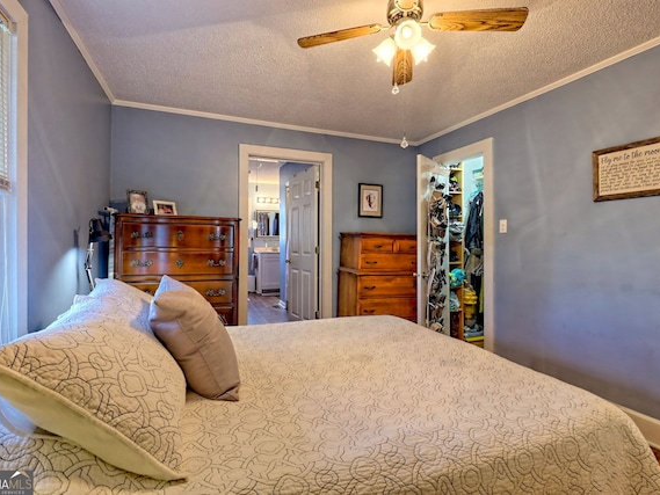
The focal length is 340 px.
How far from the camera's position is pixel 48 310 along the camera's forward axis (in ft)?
5.56

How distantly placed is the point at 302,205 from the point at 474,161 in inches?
89.4

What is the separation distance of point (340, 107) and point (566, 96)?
1.77 meters

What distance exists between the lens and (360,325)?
210cm

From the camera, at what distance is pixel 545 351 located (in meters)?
2.70

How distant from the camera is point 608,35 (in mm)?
2020

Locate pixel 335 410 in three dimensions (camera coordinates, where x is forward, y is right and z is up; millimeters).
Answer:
(1056, 18, -503)

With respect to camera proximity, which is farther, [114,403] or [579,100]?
[579,100]

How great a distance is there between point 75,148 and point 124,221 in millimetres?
640

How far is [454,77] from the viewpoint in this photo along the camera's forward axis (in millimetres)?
2539

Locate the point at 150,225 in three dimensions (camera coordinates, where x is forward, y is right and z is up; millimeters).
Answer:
(2655, -1390, 170)

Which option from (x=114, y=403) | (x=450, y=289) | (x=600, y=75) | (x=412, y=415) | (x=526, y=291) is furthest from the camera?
(x=450, y=289)

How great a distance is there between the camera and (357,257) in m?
3.50

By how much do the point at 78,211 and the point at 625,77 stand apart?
11.9 feet

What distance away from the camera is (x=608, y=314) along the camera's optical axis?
230 centimetres

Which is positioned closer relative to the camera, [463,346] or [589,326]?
[463,346]

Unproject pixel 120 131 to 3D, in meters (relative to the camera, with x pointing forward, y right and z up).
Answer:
(3.07, -1.88, 1.04)

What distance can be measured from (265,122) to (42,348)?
319 centimetres

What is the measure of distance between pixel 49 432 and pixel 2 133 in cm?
126

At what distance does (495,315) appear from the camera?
123 inches

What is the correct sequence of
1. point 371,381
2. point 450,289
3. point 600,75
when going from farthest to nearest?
point 450,289, point 600,75, point 371,381

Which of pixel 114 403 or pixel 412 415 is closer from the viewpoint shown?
pixel 114 403

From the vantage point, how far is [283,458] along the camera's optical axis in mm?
808
